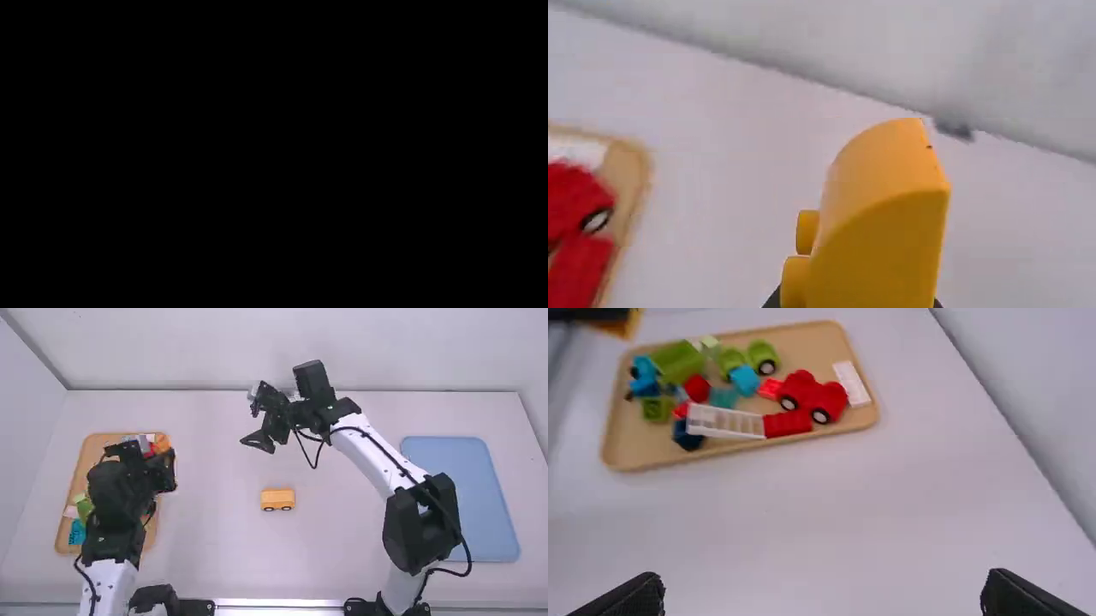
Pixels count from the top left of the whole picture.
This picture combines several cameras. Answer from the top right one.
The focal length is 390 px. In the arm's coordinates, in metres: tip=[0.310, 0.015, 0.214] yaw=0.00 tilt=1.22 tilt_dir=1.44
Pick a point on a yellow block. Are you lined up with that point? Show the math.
Yellow block: at (876, 272)
Going straight down, the gripper lands at: (850, 296)
Offset right in the picture ≈ -0.006 m (as if seen from straight overhead; perspective puts the point's pixel right of the landing spot)
Offset up in the picture ≈ -0.009 m (as if seen from straight overhead; perspective puts the point's pixel above the landing spot)
Picture right, in the arm's axes = (cos(yaw), sin(yaw)) = (cos(0.00), sin(0.00)) = (1.000, 0.000)
Picture up, in the arm's axes = (-sin(yaw), cos(yaw)) = (0.000, 1.000)
Move = offset right × picture right + offset up × picture up = -0.006 × (1.000, 0.000) + (-0.009) × (0.000, 1.000) = (-0.006, -0.009) m
Goal = tip + move = (0.310, 0.015) + (-0.006, -0.009) = (0.304, 0.006) m
Distance to move = √((-0.006)² + (-0.009)²) = 0.011 m
Lined up (within 0.02 m)? 0.011 < 0.02, so yes
